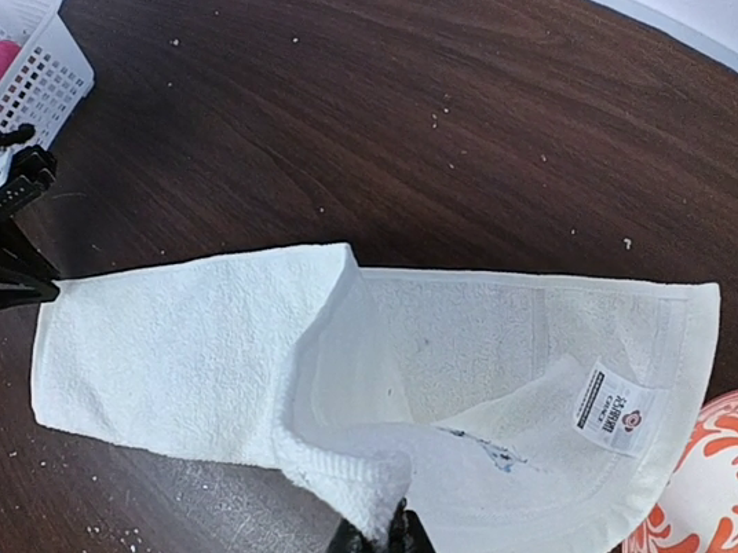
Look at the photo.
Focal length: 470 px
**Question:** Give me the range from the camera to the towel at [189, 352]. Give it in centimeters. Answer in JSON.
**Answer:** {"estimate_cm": 28.0}

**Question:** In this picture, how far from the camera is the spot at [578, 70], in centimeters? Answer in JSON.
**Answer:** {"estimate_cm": 26.2}

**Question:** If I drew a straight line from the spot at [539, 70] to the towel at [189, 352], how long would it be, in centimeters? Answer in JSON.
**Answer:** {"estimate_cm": 28.9}

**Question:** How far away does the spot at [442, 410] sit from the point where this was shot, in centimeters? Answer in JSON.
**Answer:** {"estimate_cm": 22.5}

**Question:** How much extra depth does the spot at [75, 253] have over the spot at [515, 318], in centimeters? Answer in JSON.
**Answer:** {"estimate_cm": 11.6}

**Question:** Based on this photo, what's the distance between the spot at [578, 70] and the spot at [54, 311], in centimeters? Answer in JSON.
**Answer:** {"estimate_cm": 43.4}

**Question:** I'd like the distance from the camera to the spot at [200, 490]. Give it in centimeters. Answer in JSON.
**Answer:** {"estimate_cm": 26.4}

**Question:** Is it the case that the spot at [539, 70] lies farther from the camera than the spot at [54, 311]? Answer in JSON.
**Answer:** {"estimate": false}

